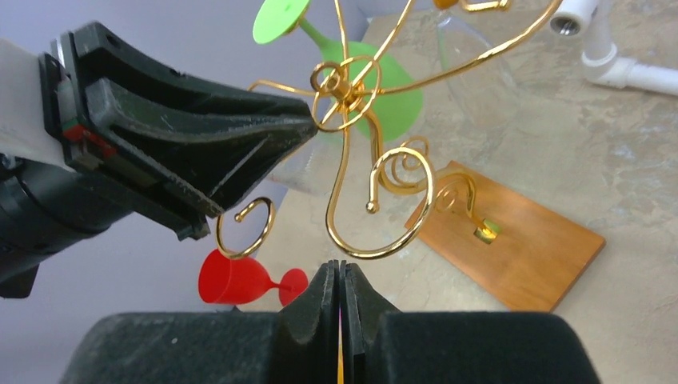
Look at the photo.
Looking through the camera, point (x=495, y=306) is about 417 millimeters away.
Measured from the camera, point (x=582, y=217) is 394 millimeters away.
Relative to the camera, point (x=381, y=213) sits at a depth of 571 millimeters.
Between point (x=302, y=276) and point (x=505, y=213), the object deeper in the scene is point (x=302, y=276).
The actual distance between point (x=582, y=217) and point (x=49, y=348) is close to 797 millimeters.
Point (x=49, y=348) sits 553 millimeters from the camera.
